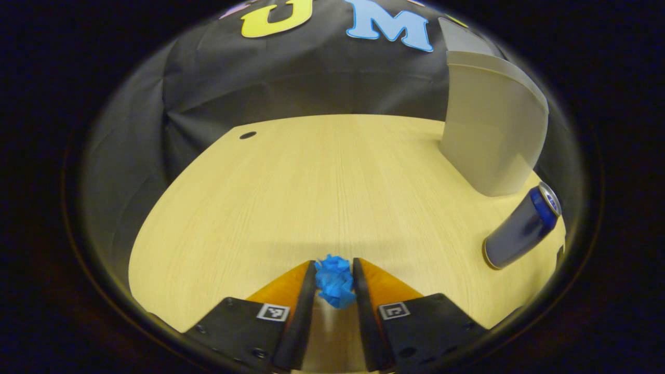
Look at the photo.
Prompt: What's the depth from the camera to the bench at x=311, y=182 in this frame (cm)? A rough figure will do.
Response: 26 centimetres

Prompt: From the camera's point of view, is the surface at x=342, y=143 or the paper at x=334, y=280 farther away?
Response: the surface at x=342, y=143

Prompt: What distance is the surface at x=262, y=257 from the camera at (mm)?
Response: 159 millimetres

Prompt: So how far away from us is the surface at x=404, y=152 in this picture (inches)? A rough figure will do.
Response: 13 inches

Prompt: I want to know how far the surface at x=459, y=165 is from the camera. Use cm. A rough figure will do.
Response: 27 centimetres

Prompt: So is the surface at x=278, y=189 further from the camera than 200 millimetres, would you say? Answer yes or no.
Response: yes

